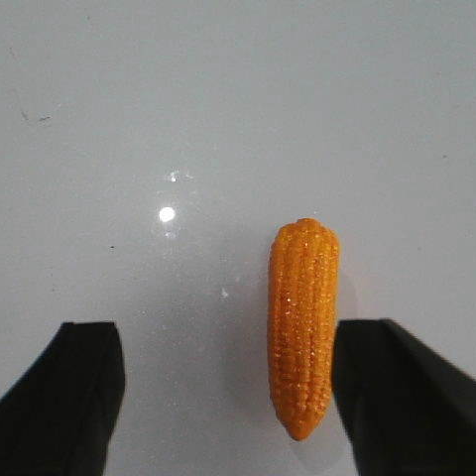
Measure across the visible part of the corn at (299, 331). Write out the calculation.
Real size ~ 13.7 cm
Endpoints: (294, 438), (306, 218)
Size in the image = sqrt((306 - 294)**2 + (438 - 218)**2) = 220 px
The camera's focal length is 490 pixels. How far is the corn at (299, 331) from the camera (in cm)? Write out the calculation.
Depth = focal length * real size / size in the image = 490 * 13.7 / 220 = 30.5 cm
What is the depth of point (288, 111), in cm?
43.0
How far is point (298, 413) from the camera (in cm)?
28.3
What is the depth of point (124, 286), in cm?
37.1
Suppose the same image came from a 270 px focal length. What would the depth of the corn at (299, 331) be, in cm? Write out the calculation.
Depth = focal length * real size / size in the image = 270 * 13.7 / 220 = 16.8 cm
